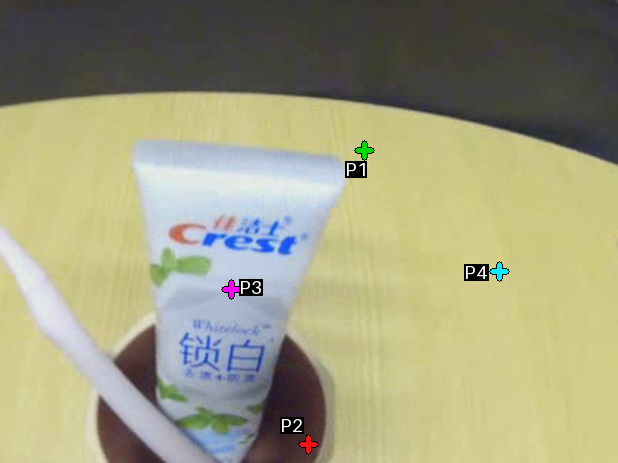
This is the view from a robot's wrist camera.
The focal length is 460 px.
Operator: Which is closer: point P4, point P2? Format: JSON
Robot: {"estimate": "point P2"}
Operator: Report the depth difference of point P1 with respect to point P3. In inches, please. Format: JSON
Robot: {"estimate_in": 9.8}
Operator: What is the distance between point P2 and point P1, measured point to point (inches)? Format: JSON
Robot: {"estimate_in": 10.9}
